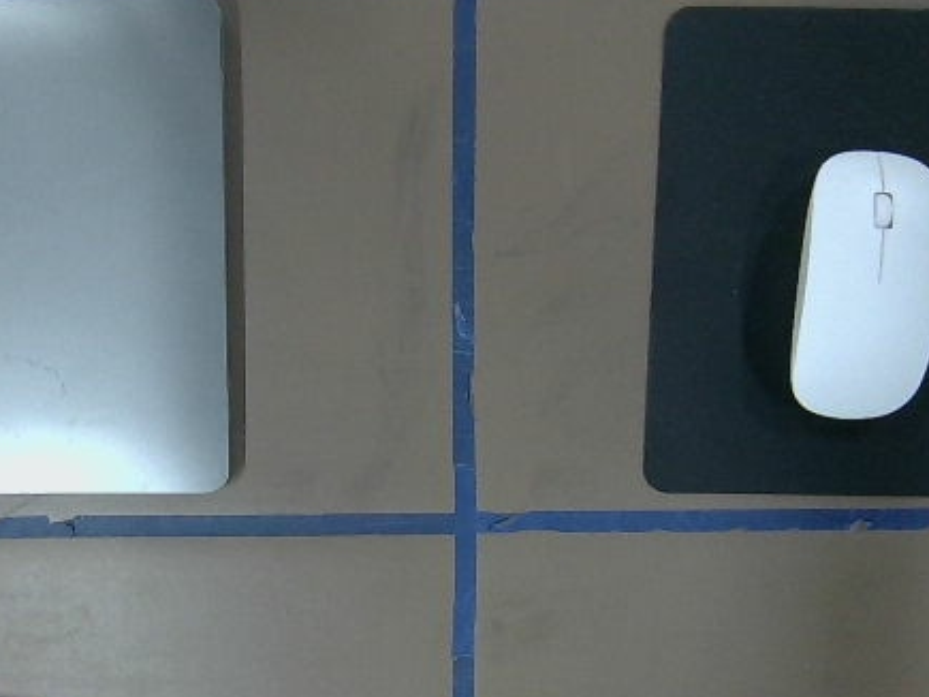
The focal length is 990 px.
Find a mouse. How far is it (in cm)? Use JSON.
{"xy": [874, 249], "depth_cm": 40.6}
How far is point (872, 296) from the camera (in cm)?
40.8
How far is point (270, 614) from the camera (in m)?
0.455
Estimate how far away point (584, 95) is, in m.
0.425
